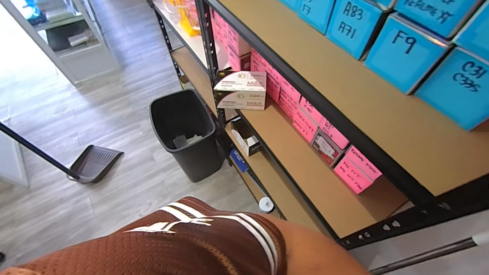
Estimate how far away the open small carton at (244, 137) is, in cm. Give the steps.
Edges: (233, 120), (255, 153)
Physical size ≈ 19.5 cm
Size in the image = √((255 - 233)² + (153 - 120)²) = 40 px
Focal length ≈ 220 px
Depth = focal length × physical size / size in the image = 220 × 19.5 / 40 = 107.2 cm
